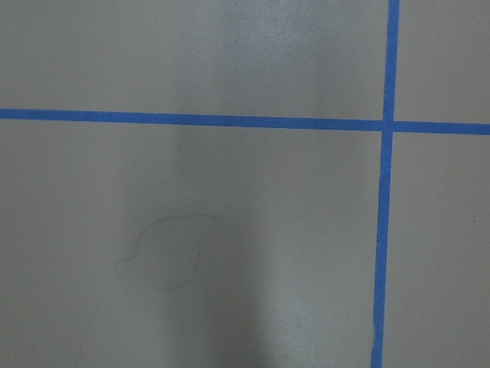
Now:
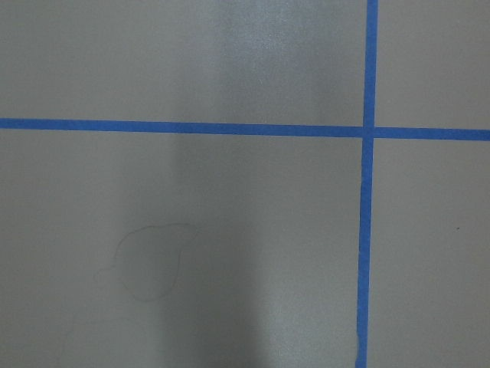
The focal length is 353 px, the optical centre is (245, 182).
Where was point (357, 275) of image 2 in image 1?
[375, 267]
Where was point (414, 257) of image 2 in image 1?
[431, 250]
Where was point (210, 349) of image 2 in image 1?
[230, 336]
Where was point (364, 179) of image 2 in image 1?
[382, 172]
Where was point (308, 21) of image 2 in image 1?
[330, 15]
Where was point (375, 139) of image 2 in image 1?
[395, 133]
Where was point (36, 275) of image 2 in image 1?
[59, 263]
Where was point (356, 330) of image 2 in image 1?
[372, 320]
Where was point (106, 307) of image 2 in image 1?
[128, 294]
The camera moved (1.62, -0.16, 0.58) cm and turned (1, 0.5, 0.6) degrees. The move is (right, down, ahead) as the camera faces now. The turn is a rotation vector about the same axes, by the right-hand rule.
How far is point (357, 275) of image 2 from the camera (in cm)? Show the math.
In image 1: (375, 267)
Lens distortion: small
With the camera's turn undone = (375, 267) rotated by (-1, -0.5, -0.6) degrees = (373, 272)
Shift in x = 373 - 357 = 16 px
Pixels from centre = 373 - 245 = 128 px
Depth = (focal length * move right - pixels from centre * move ahead) / shift = (353 * 1.62 - 128 * 0.58) / 16 = (571.86 - 74.24) / 16 = 497.62 / 16 = 31.1 cm
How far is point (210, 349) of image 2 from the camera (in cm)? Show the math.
In image 1: (230, 336)
Lens distortion: small
With the camera's turn undone = (230, 336) rotated by (-1, -0.5, -0.6) degrees = (228, 344)
Shift in x = 228 - 210 = 18 px
Pixels from centre = 228 - 245 = -17 px
Depth = (focal length * move right - pixels from centre * move ahead) / shift = (353 * 1.62 - (-17) * 0.58) / 18 = (571.86 - (-9.86)) / 18 = 581.72 / 18 = 32.3 cm
